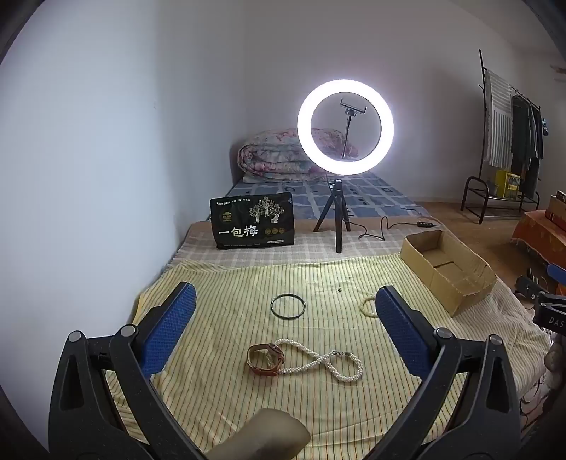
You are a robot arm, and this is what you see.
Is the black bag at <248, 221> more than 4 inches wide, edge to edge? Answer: yes
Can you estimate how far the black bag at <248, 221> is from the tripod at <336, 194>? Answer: That's roughly 10.4 inches.
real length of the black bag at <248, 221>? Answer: About 9.3 inches, I think.
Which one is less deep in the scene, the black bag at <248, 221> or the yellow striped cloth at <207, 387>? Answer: The yellow striped cloth is closer to the camera.
